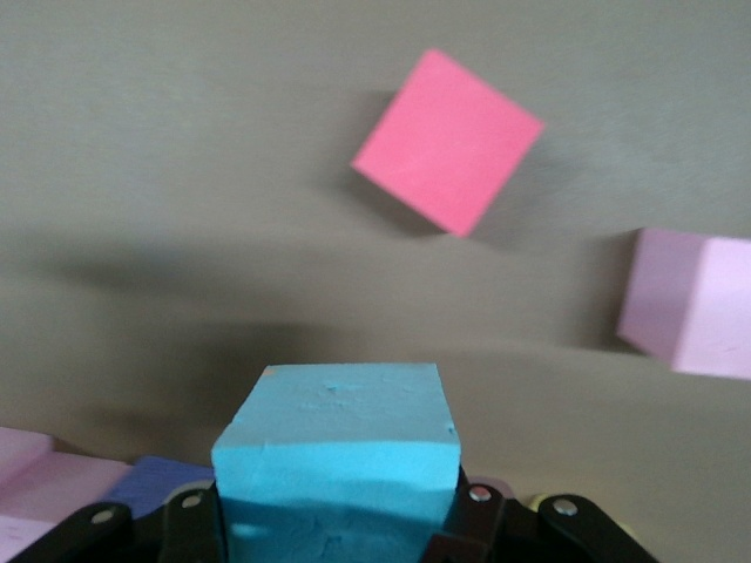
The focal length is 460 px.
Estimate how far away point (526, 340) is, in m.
0.270
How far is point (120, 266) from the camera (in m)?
0.278
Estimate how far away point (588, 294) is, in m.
0.263
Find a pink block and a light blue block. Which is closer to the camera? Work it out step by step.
Pink block: at (450, 140), depth: about 19.6 cm
Light blue block: at (335, 460), depth: about 11.0 cm
Comparison: 11.0 < 19.6
Closer: light blue block
